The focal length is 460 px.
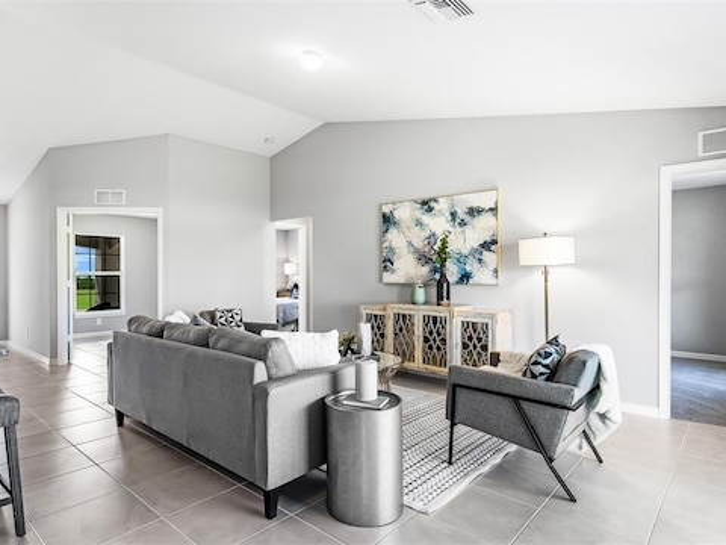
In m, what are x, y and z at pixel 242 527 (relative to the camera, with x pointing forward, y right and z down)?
(2.24, -0.59, 1.25)

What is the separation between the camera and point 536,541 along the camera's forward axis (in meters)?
2.18

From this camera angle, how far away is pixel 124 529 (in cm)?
219

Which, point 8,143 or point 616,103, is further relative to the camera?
point 8,143

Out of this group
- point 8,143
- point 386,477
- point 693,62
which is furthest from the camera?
point 8,143

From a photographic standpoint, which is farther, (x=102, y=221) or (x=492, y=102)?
(x=102, y=221)

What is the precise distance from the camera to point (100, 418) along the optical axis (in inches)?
149

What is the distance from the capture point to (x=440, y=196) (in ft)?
16.7

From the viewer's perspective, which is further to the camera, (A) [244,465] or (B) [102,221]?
(B) [102,221]

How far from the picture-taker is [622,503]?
2549 millimetres

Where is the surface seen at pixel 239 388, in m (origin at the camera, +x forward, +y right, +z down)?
(2.45, -0.67, 0.62)

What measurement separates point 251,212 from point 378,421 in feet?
16.2

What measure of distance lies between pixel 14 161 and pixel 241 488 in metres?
5.66

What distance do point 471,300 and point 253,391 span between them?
10.1 ft

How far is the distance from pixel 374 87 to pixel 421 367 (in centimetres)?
279

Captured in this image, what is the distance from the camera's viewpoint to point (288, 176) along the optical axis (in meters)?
6.56

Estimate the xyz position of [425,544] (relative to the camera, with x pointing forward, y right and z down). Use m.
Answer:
(2.13, 0.28, 1.25)

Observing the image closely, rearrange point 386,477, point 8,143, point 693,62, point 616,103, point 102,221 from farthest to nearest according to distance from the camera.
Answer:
point 102,221, point 8,143, point 616,103, point 693,62, point 386,477

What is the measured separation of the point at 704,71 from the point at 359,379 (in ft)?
9.65

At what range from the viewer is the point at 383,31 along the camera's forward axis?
3.05 m

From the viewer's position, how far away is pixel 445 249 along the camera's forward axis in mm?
4980

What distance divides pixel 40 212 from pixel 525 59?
624 cm

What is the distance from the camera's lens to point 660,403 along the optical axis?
3945mm
